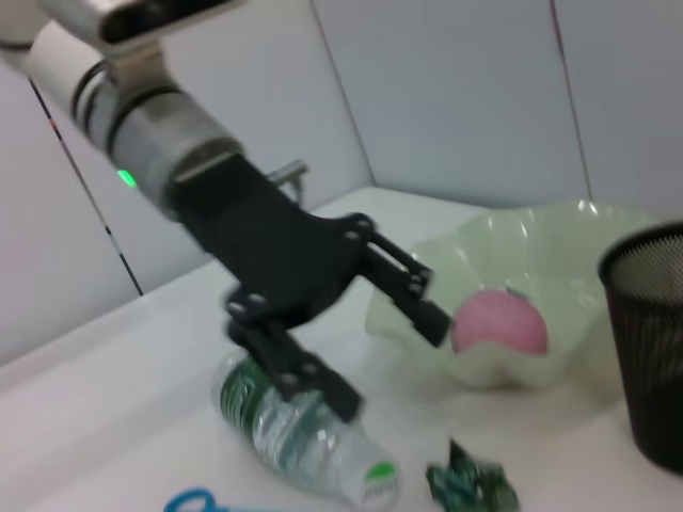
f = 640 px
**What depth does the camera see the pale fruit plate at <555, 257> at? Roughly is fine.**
Approximately 21 in.

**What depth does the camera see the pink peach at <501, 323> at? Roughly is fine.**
Approximately 16 in.

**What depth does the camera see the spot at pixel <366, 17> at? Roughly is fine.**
Approximately 31 in.

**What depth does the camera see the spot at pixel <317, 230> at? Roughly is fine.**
Approximately 13 in.

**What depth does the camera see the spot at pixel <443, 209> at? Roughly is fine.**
Approximately 30 in.

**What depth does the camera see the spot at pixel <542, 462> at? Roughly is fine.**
Approximately 14 in.

